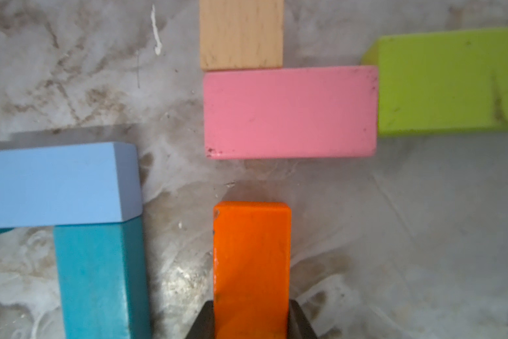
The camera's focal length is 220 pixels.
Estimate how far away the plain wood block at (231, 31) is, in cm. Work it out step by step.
Actual span ≈ 2.9 cm
Edge pixels: (199, 31), (283, 31)
Apparent span = 283 − 199 = 84 px
Depth = focal length × actual span ÷ apparent span = 220 × 2.9 ÷ 84 = 7.6 cm
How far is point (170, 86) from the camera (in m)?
0.093
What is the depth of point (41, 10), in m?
0.093
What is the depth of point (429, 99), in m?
0.074
